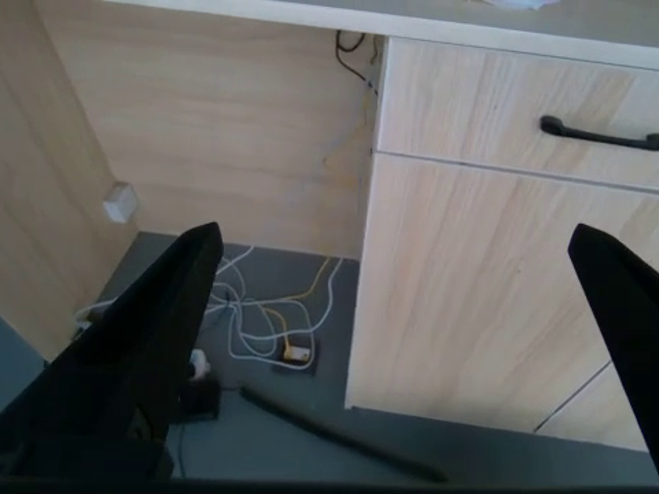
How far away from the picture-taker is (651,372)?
0.296ft

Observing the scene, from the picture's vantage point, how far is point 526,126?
1.503 feet

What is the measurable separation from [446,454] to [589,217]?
75.3 centimetres

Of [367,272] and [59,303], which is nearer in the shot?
[367,272]

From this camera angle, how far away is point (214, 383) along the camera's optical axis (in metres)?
1.163

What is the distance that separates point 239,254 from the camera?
140.8 centimetres

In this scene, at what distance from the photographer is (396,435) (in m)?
1.093

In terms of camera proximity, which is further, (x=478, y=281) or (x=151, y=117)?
(x=151, y=117)

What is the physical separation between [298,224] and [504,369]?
2.302 feet

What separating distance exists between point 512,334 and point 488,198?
0.314m

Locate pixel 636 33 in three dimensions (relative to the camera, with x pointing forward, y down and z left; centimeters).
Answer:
(39.5, -19.1, -27.4)

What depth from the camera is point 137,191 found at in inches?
52.97

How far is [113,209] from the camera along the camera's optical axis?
1300 millimetres

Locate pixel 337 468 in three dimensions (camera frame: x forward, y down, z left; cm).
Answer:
(105.6, 51.0, -2.1)

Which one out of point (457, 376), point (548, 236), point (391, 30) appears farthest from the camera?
point (457, 376)

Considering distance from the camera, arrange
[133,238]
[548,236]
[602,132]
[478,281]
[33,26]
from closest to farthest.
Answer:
[602,132], [548,236], [478,281], [33,26], [133,238]

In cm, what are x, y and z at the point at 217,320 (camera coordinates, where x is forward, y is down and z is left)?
(128.4, 20.1, 29.7)

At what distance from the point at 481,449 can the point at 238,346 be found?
66.1 centimetres

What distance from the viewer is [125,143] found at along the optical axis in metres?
1.223

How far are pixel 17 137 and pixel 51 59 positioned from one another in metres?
0.191

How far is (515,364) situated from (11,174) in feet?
3.499

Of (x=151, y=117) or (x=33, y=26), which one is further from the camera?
(x=151, y=117)

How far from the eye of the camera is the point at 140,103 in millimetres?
1121
